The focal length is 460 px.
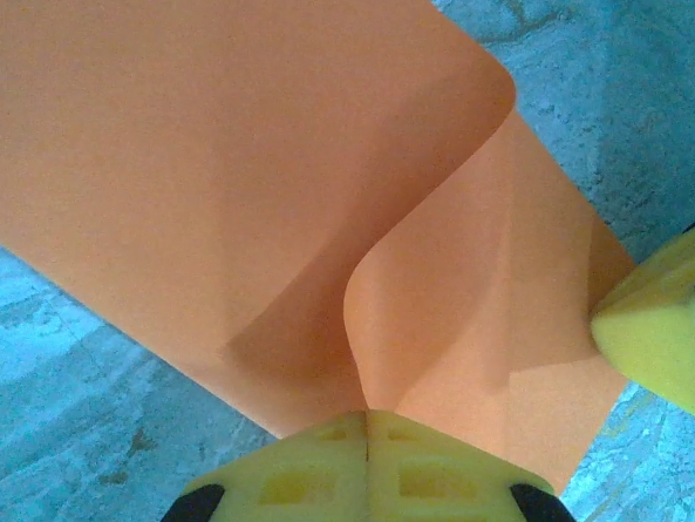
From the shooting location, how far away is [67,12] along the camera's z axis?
80 millimetres

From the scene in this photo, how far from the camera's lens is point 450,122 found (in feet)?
0.353

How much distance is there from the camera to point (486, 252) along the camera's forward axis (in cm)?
11.2

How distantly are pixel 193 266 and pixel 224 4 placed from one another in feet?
0.167

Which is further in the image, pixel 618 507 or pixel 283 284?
pixel 618 507

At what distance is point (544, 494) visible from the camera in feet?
0.197

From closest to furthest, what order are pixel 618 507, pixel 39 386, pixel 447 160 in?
pixel 39 386 → pixel 447 160 → pixel 618 507

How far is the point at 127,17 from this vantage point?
0.083 meters

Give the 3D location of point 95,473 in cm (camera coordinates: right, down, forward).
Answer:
(-4.7, 3.9, 8.5)

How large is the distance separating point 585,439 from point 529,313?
0.044 m

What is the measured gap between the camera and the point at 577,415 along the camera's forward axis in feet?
0.414

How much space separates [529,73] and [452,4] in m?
0.026

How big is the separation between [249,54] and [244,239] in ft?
0.120

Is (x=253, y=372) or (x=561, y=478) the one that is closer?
(x=253, y=372)

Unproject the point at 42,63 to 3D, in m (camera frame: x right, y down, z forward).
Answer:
(-0.052, -0.034, 0.079)

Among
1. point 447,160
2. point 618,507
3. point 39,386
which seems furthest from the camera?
point 618,507

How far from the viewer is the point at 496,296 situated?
0.372ft

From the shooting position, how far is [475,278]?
111 mm

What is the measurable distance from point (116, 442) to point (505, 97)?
0.114 m

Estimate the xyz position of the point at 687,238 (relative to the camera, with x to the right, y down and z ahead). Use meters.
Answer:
(0.090, -0.006, 0.118)

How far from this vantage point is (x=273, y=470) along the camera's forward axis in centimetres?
7.0

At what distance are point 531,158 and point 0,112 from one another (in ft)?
0.367
